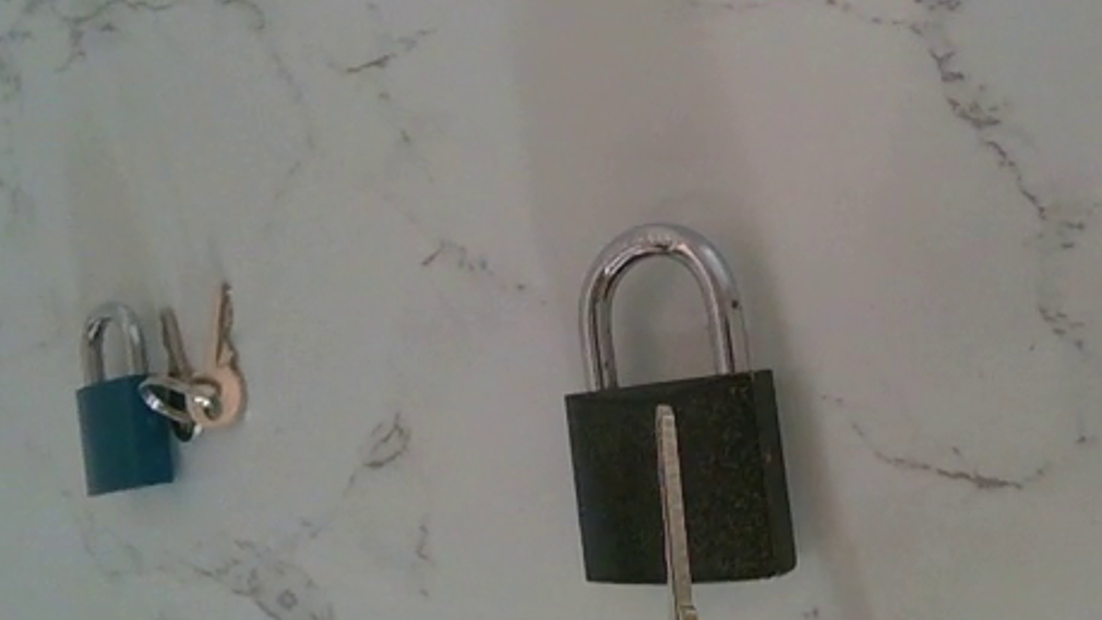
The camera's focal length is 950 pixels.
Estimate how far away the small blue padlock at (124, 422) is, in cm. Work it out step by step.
True size ≈ 4.2 cm
Endpoints: (111, 303), (132, 489)
Apparent size = √((132 - 111)² + (489 - 303)²) = 187 px
Depth = focal length · true size / apparent size = 950 · 4.2 / 187 = 21.3 cm
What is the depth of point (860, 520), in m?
0.130
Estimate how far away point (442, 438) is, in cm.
16.9
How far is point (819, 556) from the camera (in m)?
0.133
